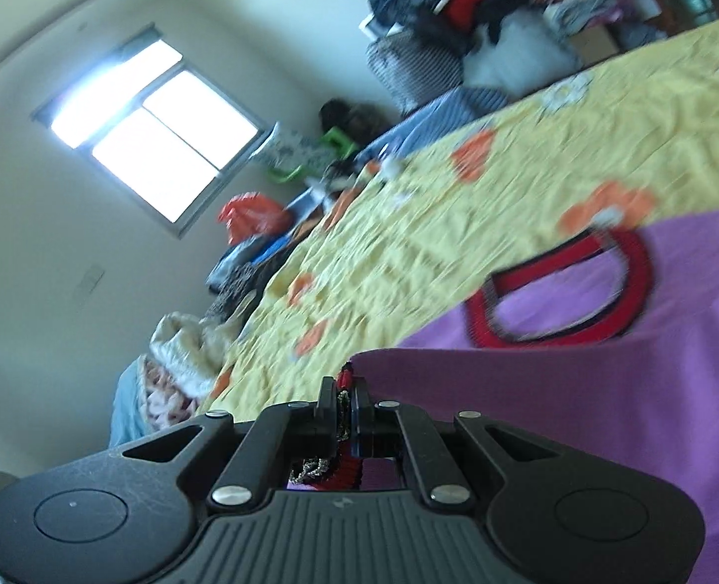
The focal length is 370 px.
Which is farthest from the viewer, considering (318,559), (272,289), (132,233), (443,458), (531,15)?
(132,233)

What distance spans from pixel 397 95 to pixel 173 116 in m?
1.662

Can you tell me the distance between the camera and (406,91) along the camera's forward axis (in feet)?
5.660

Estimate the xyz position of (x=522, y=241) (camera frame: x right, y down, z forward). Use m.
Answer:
(0.160, -0.050, 0.336)

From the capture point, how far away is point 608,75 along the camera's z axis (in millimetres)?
363

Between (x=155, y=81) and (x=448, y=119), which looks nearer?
(x=448, y=119)

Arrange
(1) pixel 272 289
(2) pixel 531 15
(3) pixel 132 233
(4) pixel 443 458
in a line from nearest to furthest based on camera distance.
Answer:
(4) pixel 443 458
(1) pixel 272 289
(2) pixel 531 15
(3) pixel 132 233

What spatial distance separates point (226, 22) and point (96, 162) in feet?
5.536

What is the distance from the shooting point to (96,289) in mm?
1875

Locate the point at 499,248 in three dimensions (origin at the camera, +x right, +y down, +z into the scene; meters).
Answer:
(0.143, -0.045, 0.359)

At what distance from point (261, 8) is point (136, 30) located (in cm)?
108.2

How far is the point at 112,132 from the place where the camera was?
2.021 metres

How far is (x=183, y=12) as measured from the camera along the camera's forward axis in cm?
230.9

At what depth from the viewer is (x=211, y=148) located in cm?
241.4

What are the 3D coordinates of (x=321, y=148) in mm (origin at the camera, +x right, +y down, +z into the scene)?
(-266, -1042, 2545)

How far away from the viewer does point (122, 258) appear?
1.997 m

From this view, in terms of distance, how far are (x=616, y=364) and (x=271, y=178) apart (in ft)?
8.769

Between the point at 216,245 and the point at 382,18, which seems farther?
the point at 216,245

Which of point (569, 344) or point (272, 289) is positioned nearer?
point (569, 344)

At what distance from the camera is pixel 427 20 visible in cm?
142.0

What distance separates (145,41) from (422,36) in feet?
7.532

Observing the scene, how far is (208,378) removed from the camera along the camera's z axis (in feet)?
2.889

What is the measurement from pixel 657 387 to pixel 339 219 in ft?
2.581
